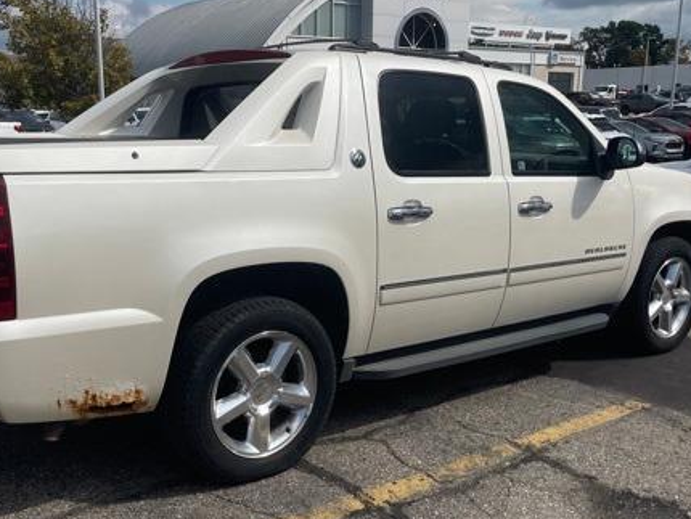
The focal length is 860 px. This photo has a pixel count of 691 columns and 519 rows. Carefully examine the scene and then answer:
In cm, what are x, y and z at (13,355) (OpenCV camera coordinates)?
(-116, 34, 295)

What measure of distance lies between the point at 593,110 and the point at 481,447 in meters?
31.2

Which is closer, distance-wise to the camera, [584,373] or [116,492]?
[116,492]

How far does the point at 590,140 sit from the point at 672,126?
2375 centimetres

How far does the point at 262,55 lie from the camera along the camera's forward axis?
14.1 ft

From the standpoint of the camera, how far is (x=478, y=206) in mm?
4287

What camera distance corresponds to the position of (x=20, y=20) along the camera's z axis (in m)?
27.1

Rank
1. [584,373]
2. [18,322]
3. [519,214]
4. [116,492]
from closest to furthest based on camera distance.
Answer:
[18,322] → [116,492] → [519,214] → [584,373]

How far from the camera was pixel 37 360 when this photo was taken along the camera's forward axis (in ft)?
9.83

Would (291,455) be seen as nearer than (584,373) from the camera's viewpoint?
Yes

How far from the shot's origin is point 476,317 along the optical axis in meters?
4.45

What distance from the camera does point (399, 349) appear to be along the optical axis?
13.8 ft

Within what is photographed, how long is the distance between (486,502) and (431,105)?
190cm

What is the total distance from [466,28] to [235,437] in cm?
5774

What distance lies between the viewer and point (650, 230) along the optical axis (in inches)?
212

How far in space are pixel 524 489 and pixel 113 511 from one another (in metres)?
1.73

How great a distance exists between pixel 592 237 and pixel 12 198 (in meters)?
3.28

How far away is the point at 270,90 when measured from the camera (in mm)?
3718

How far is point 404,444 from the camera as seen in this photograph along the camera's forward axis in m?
4.18

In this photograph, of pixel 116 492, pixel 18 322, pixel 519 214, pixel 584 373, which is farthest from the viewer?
pixel 584 373

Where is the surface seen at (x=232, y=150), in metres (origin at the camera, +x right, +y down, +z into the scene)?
(-0.46, -0.44, 3.46)

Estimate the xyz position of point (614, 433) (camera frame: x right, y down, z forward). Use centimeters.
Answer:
(136, 88, 443)
